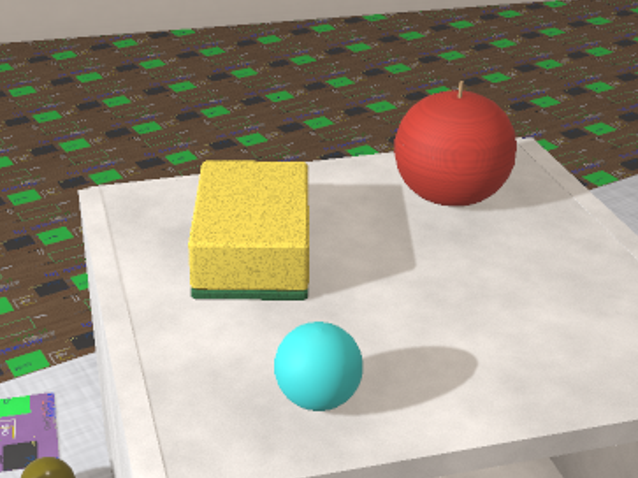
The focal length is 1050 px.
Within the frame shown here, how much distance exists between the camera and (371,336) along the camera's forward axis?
0.564 metres

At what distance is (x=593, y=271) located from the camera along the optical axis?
0.625m

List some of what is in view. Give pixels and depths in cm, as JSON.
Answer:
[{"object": "sponge", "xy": [250, 232], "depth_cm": 58.1}, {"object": "card", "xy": [20, 431], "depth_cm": 81.1}]

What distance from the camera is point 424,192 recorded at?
26.26 inches

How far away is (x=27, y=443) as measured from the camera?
0.799 m

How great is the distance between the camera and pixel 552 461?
0.781 m

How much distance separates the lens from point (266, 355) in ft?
1.793
